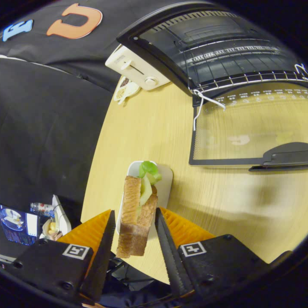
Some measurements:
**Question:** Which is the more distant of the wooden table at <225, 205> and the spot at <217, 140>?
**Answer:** spot at <217, 140>

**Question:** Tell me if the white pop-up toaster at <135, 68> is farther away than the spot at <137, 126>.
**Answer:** Nope

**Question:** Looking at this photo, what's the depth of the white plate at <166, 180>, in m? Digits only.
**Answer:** 0.201

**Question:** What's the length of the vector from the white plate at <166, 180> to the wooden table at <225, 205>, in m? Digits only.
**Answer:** 0.094

